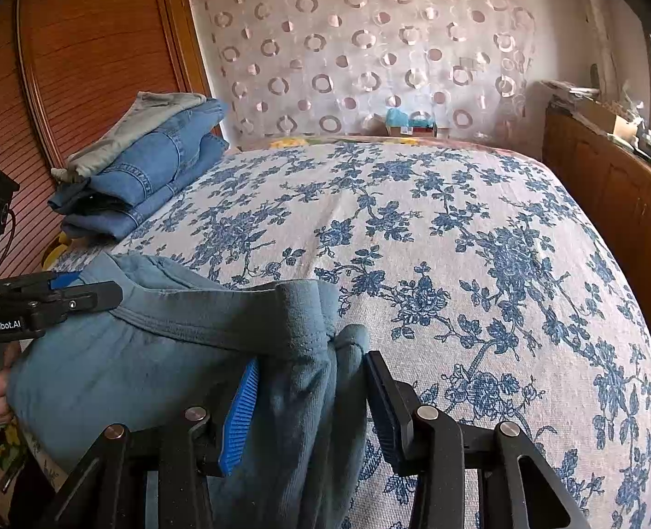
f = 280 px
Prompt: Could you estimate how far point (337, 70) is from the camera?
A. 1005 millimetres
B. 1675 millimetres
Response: B

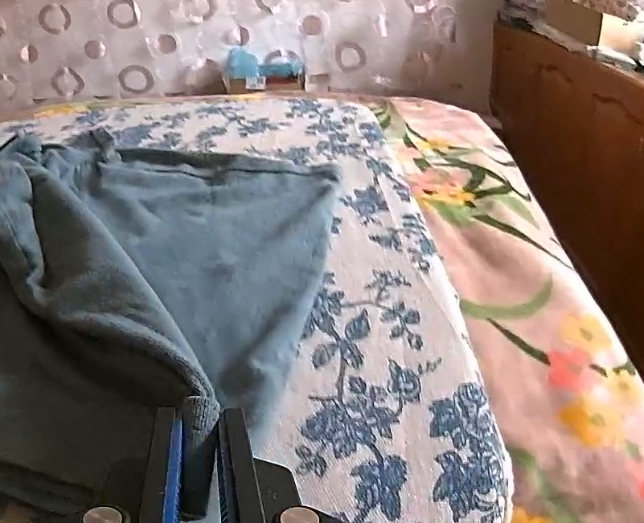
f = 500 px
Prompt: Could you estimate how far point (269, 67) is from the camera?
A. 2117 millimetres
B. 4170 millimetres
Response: A

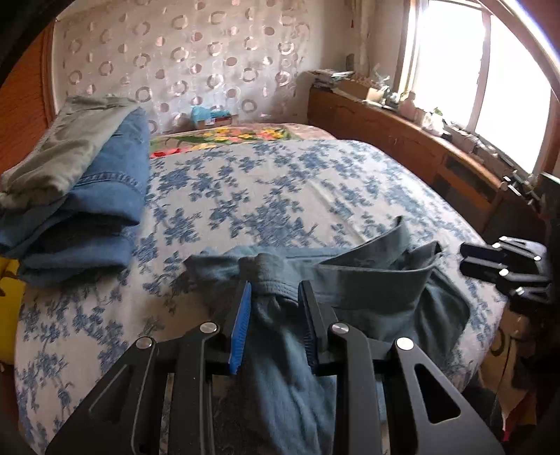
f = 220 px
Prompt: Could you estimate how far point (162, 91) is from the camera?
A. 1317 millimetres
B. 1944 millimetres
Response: A

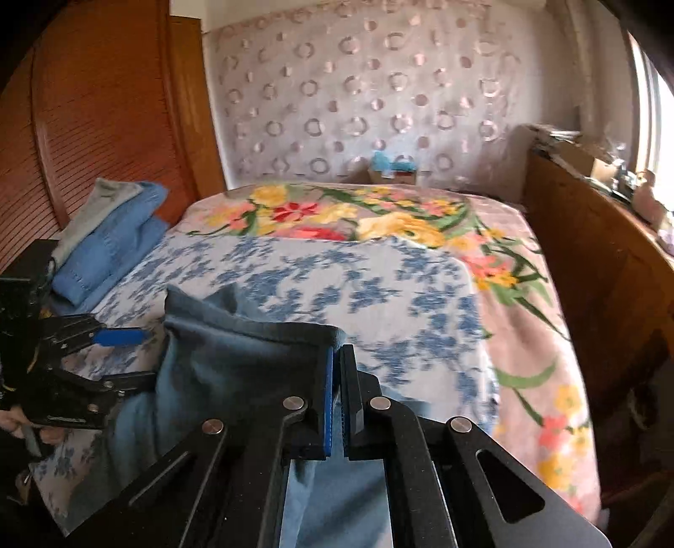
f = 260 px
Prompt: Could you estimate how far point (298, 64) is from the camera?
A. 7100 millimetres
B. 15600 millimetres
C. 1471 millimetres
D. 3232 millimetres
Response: C

